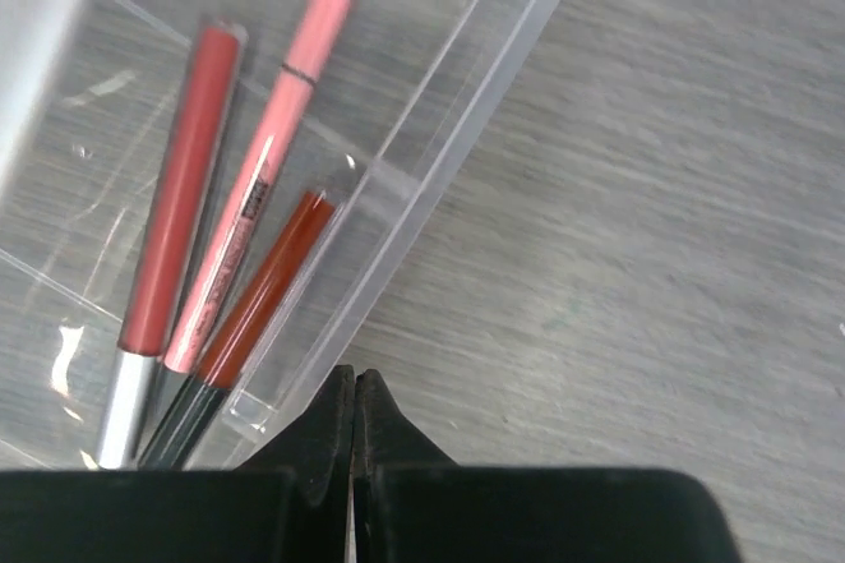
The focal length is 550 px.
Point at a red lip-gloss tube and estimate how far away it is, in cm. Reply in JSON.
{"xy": [221, 37], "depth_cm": 15.0}
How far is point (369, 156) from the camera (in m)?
0.163
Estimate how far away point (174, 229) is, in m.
0.160
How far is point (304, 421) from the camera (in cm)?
10.3
